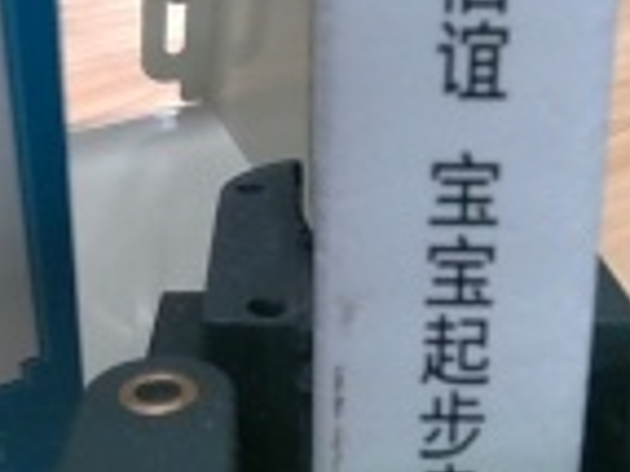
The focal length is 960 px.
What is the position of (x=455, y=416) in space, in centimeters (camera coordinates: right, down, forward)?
(1.0, 1.3, 7.0)

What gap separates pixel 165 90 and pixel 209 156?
0.038 meters

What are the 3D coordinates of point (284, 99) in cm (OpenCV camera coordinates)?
(-0.9, -3.9, 27.4)

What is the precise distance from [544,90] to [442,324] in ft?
0.058

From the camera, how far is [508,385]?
7.0 cm

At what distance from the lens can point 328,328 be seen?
0.068 metres

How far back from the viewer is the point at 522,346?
6.9 cm

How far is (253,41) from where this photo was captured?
28.2cm

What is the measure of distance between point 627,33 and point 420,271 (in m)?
0.360

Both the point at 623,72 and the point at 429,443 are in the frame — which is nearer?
the point at 429,443

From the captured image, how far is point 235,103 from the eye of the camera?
0.306 meters

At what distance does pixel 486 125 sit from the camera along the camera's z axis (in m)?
0.064

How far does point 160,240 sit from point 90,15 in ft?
0.394

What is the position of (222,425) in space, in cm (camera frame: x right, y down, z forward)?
(-0.7, 1.4, 7.1)

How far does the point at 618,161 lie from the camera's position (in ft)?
1.098

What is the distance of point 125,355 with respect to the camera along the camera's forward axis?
0.811 feet

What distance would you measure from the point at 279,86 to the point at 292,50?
1.6cm

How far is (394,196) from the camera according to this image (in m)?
0.065

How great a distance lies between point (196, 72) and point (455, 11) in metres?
0.258
